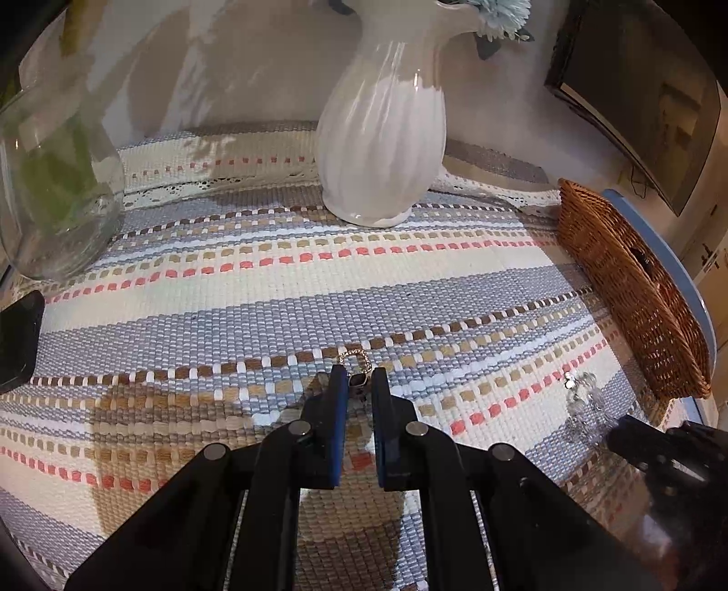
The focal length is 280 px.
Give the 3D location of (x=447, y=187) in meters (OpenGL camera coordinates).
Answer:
(0.088, 0.119, -0.263)

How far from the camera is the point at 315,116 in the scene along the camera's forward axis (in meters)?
0.237

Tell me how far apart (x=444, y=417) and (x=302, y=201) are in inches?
7.37

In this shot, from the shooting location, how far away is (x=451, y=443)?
0.071 metres

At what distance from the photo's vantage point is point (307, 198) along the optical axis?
8.57 inches

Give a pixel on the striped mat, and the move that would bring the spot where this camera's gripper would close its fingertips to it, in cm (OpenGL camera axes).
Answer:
(273, 291), offset (-5.1, 4.1, -2.5)

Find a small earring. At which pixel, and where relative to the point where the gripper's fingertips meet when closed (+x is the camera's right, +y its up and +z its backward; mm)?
(359,378), offset (-1, -2, -2)

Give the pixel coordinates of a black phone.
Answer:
(18,341)

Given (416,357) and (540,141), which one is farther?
(540,141)

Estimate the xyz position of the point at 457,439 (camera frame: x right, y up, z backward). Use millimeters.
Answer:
(46, -67, -120)

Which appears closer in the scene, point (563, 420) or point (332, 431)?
point (332, 431)

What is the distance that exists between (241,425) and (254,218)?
0.147 metres

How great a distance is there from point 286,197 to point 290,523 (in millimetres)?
222

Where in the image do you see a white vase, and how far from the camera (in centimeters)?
(382, 136), 14.3 centimeters

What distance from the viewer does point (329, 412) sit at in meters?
0.088

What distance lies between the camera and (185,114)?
0.186m

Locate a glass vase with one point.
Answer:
(54, 191)

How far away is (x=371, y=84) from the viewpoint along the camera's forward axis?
0.125m

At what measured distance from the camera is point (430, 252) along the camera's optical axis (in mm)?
202

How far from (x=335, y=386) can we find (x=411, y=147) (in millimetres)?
140

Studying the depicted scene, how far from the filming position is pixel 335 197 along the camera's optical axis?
19.1 centimetres

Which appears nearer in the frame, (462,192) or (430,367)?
(430,367)
